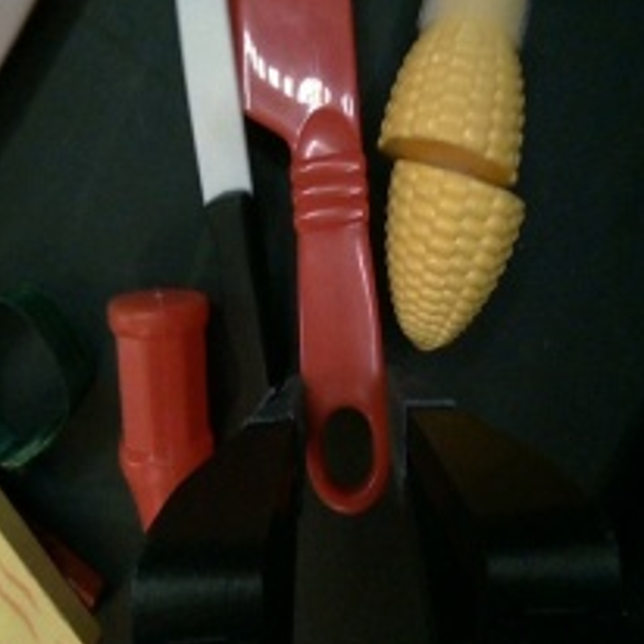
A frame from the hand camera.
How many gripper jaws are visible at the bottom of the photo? Two
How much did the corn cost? Can't tell from the photo
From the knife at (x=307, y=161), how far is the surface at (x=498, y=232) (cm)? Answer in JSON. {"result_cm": 5.5}
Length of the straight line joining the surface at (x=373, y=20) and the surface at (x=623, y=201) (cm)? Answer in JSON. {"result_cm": 9.5}
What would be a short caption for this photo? Gripper over toy kitchen items
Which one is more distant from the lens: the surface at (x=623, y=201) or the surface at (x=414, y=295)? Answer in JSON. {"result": "surface at (x=623, y=201)"}
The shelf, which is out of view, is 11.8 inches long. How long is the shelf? 11.8 inches
